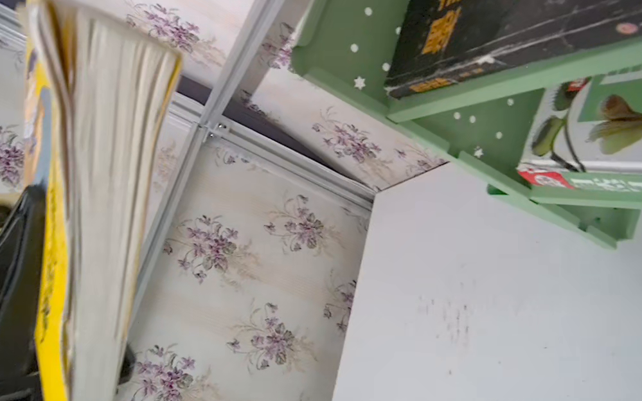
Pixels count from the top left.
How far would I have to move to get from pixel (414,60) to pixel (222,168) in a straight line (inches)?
About 24.1 in
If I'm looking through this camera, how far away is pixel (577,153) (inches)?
About 12.6 in
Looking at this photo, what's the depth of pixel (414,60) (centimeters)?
About 29.0 cm
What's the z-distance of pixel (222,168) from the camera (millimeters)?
About 844 mm
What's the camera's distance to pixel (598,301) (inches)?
About 17.5 in
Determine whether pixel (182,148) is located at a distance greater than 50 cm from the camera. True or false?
True
